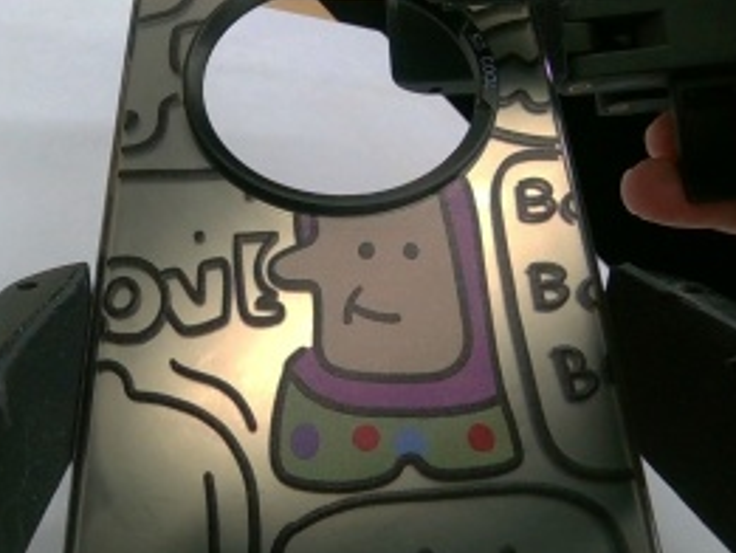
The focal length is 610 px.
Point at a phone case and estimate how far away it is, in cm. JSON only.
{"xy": [359, 466], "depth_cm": 7.4}
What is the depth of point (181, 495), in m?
0.074
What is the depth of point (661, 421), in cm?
8.3
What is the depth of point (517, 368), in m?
0.078
